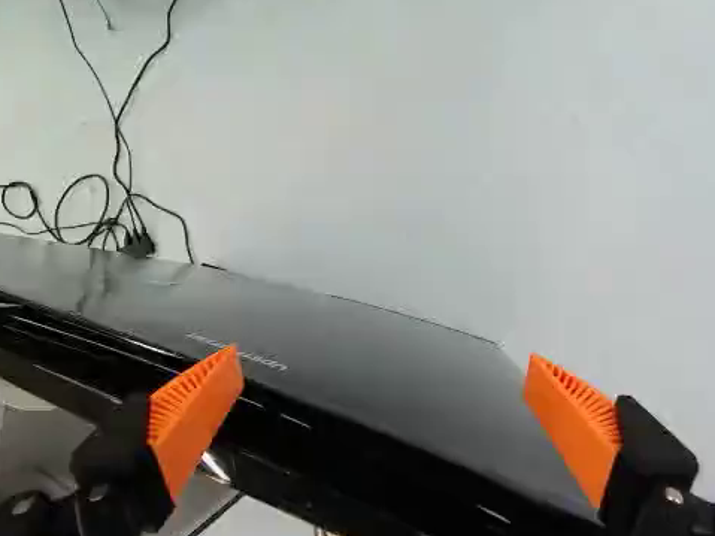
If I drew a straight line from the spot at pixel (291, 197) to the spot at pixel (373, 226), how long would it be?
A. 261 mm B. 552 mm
A.
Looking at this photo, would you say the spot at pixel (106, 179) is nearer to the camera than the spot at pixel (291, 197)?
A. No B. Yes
A.
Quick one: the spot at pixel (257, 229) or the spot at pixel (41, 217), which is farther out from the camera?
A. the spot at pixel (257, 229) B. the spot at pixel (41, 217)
B.
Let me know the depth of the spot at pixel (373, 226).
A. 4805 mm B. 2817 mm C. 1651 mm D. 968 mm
D.
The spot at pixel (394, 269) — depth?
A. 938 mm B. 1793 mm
A.
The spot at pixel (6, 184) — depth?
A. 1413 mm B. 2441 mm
A.
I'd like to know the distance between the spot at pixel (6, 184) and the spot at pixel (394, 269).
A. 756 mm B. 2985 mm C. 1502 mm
C.
